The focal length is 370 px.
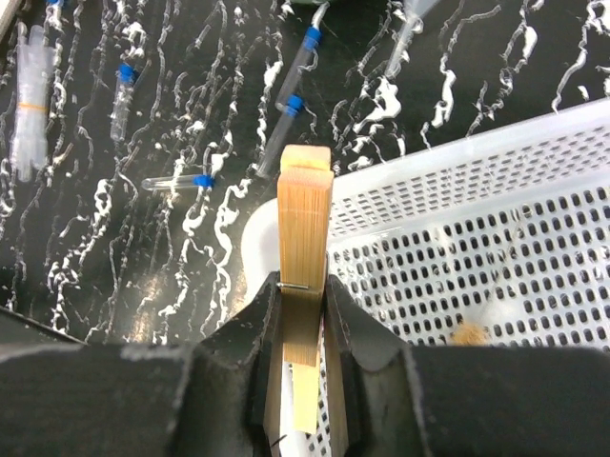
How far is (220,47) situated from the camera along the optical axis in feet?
1.340

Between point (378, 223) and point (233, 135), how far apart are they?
187 mm

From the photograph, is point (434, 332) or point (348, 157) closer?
point (434, 332)

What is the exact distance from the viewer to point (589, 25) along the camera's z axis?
1.026 feet

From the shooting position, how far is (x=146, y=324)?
0.431 metres

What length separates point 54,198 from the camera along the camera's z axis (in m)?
0.472

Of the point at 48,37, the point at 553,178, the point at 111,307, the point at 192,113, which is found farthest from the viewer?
the point at 48,37

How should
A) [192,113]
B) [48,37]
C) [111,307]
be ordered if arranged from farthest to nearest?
[48,37] > [111,307] > [192,113]

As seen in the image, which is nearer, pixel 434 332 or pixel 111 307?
pixel 434 332

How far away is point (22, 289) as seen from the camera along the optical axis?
19.09 inches

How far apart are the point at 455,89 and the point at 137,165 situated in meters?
0.353

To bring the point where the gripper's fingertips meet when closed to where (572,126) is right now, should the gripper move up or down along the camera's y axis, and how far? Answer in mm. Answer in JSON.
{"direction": "up", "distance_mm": 84}

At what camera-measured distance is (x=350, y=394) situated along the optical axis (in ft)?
0.157

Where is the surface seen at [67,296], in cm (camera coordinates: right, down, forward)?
(-30.3, 8.0, 46.4)

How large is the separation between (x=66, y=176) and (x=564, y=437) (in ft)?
1.813

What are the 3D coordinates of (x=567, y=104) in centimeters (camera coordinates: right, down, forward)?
(22.2, -11.0, 31.7)

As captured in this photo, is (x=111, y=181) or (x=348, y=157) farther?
(x=111, y=181)

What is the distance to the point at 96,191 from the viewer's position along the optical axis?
45.3 cm

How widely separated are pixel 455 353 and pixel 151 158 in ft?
1.492

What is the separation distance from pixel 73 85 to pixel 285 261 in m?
0.500

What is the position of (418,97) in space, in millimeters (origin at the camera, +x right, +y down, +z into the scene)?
(104, -127, 350)

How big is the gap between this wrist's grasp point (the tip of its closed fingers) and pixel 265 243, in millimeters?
139

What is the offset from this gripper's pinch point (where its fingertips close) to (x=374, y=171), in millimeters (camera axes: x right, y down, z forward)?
(47, -61, 107)

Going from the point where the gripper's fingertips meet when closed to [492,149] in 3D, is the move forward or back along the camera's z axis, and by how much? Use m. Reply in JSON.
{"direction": "forward", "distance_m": 0.087}

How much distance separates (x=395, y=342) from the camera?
0.081 meters

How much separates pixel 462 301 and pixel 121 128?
1.386 ft

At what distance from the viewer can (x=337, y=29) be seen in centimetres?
37.3
